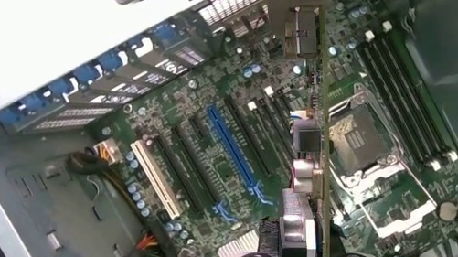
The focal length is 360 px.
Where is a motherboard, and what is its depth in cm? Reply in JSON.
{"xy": [206, 145], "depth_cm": 37.0}
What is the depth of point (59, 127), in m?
0.31
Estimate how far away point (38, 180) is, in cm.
26.7
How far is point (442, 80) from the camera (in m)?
0.34
